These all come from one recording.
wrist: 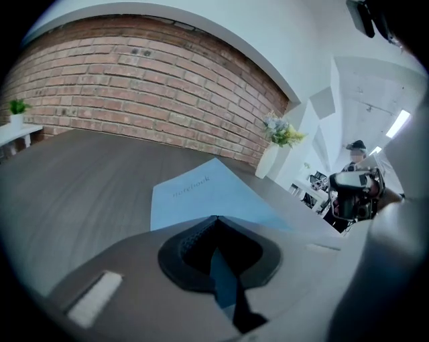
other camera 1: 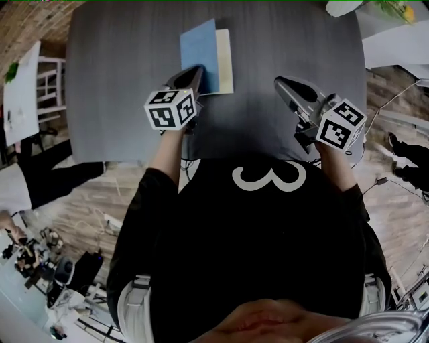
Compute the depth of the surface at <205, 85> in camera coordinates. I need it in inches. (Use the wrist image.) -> Roughly 17.8 in from the viewpoint.
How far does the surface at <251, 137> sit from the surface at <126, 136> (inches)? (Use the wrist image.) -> Somewhere around 31.3 in.
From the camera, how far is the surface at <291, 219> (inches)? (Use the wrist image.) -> About 10.1 in from the camera.
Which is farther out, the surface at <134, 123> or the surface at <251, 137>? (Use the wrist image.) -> The surface at <251, 137> lies farther out.
